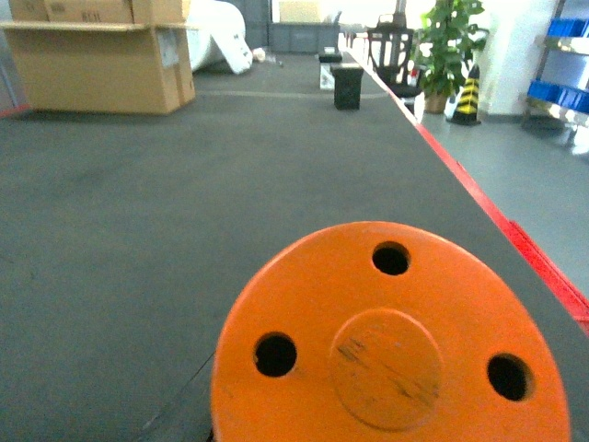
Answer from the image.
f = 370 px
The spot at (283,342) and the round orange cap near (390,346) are 2 cm apart.
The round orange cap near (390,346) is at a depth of 7 cm.
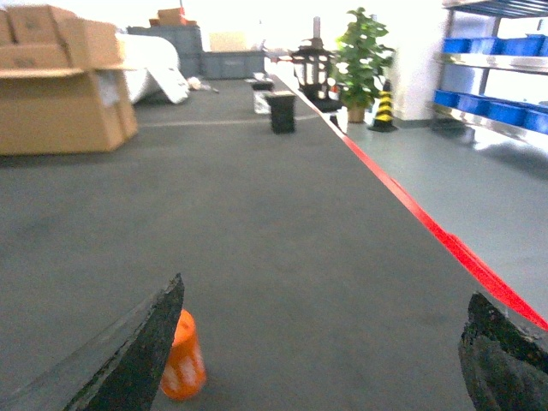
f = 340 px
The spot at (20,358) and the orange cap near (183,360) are 22 cm apart.
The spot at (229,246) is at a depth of 60 cm.
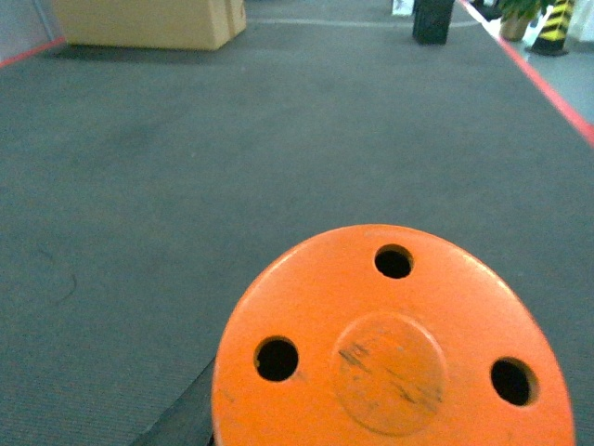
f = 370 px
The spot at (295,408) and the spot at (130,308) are 33 cm apart.
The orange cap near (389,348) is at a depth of 7 cm.
